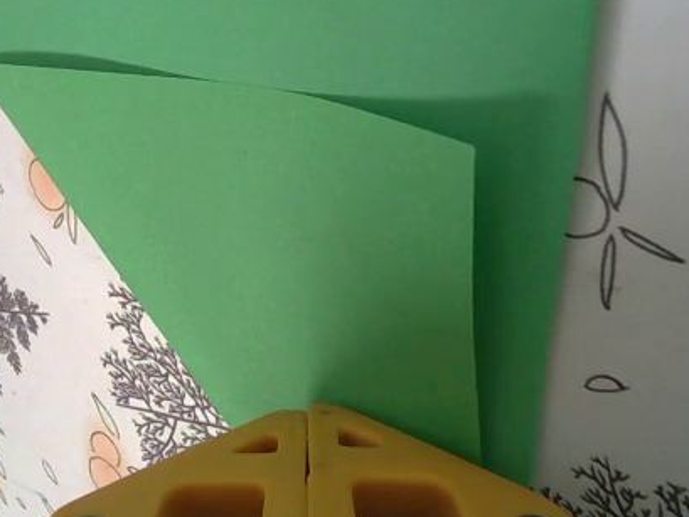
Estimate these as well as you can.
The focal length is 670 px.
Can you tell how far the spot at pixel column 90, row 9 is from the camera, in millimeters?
about 92 millimeters

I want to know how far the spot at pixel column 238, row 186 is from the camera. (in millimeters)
about 87 millimeters

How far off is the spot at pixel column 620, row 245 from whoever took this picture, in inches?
about 2.6 inches

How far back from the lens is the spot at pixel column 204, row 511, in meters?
about 0.075 meters

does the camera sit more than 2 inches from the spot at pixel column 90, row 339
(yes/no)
yes

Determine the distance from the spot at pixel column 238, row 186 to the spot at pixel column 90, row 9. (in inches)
about 1.4 inches

